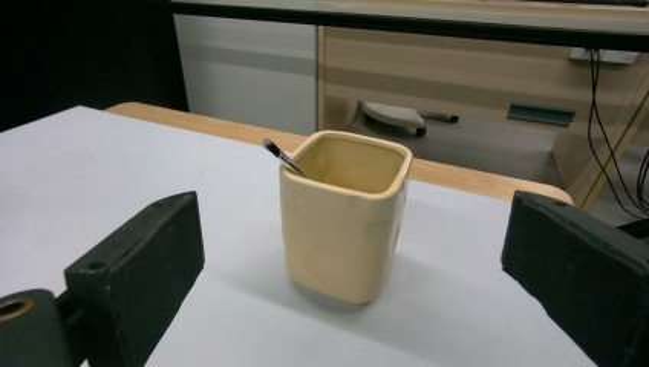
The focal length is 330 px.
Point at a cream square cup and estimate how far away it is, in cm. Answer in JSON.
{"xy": [343, 202], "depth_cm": 20.5}
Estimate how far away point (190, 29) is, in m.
1.634
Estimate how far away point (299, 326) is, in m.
0.248
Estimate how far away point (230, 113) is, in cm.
181.2
